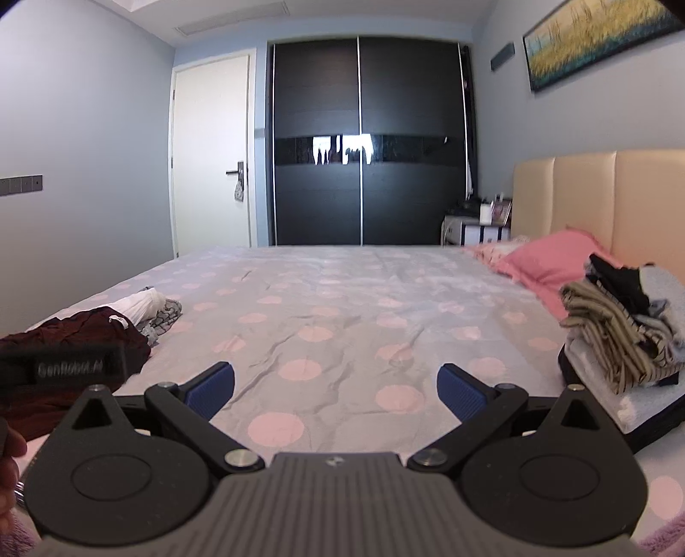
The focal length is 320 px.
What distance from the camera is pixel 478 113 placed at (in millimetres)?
2241

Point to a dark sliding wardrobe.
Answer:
(364,142)

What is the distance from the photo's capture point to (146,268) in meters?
2.326

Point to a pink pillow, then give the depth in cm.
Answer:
(552,266), 85.5 cm

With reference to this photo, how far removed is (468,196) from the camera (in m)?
2.475

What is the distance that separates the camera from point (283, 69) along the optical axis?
2.298 m

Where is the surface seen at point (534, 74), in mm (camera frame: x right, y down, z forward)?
(1121, -1216, 1252)

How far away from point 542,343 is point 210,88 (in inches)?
118.82

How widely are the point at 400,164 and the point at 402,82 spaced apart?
747mm

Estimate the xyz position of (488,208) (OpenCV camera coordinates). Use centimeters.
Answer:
(96.9, -51.1, 184.0)

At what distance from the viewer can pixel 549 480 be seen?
42mm

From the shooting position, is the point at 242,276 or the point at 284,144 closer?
the point at 242,276

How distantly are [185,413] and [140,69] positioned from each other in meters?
2.981

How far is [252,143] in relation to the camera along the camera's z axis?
243.8cm

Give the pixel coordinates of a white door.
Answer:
[210, 158]

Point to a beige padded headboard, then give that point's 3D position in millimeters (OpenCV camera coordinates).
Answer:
[600,201], at (1012, -336, 887)

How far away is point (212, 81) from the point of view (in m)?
2.287

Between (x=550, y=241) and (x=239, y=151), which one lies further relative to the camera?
(x=239, y=151)

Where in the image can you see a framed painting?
(600, 38)

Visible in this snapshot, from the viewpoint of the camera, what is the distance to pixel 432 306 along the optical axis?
799 millimetres

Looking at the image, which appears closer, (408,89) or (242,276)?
(242,276)

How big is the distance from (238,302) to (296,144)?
6.732 feet
